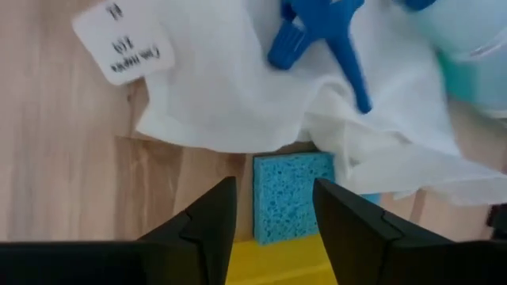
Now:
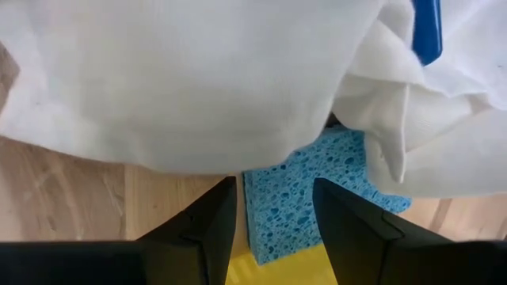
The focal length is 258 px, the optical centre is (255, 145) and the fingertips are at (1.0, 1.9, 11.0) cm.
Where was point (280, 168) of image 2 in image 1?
[277, 172]
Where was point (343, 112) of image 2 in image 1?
[317, 140]
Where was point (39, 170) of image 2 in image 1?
[134, 159]
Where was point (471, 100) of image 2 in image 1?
[397, 137]
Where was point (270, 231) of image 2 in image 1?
[269, 218]
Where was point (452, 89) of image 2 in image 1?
[381, 128]
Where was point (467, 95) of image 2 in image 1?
[394, 133]
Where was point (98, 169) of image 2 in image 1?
[165, 162]
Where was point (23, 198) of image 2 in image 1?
[122, 174]
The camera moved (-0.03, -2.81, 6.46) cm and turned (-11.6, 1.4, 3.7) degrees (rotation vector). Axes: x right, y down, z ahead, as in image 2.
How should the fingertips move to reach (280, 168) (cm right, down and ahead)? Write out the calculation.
In image 1: (277, 172)
Lens distortion: small
Without the rotation = (277, 172) rotated by (11.6, -1.4, -3.7) degrees = (271, 118)
Disparity in y = 118 - 168 = -50 px
Pixels from centre = 118 - 145 = -27 px
Depth = (focal length × move down - pixels from centre × move ahead) / disparity = (258 × (-2.81) - (-27) × 6.46) / (-50) = (-724.98 - (-174.42)) / (-50) = -550.56 / (-50) = 11.0 cm
Right of the camera = (x - centre x) × depth / focal length = (280 - 255) × 11.0 / 258 = 1.1 cm
Down from the camera = (y - centre y) × depth / focal length = (168 - 145) × 11.0 / 258 = 1.0 cm
Offset = (right, down, depth) - fingertips = (1.1, 1.0, 11.0) - (1.0, 1.9, 11.0) = (0.1, -0.9, 0.0) cm
If I closed now, would that point be between the fingertips? yes
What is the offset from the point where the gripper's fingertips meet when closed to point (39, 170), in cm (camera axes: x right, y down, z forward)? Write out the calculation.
In image 1: (134, 159)
Lens distortion: small
Without the rotation = (134, 159) rotated by (11.6, -1.4, -3.7) degrees = (125, 115)
Disparity in x = 125 - 39 = 86 px
Pixels from centre = 125 - 255 = -130 px
Depth = (focal length × move right - pixels from centre × move ahead) / disparity = (258 × (-0.03) - (-130) × 6.46) / 86 = (-7.74 - (-839.8)) / 86 = 832.06 / 86 = 9.7 cm
Right of the camera = (x - centre x) × depth / focal length = (39 - 255) × 9.7 / 258 = -8.1 cm
Down from the camera = (y - centre y) × depth / focal length = (170 - 145) × 9.7 / 258 = 0.9 cm
Offset = (right, down, depth) - fingertips = (-8.1, 0.9, 9.7) - (1.0, 1.9, 11.0) = (-9.1, -1.0, -1.3) cm
If I closed now, would that point be between the fingertips? no
